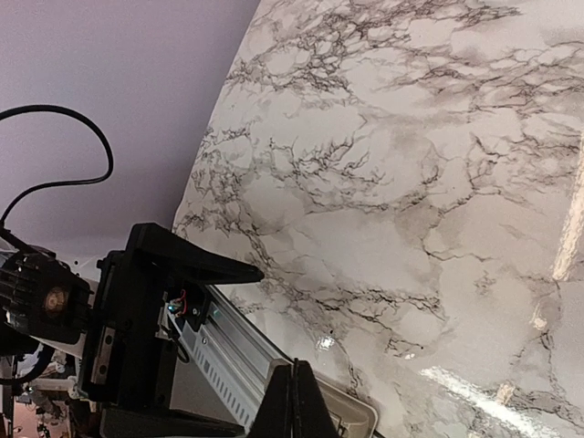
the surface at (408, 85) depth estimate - 26.8 cm.
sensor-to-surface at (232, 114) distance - 53.5 cm.
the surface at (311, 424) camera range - 6.1 cm.
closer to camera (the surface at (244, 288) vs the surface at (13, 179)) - The surface at (244, 288).
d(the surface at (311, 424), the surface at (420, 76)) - 29.5 cm.
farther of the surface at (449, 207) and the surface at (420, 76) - The surface at (420, 76).
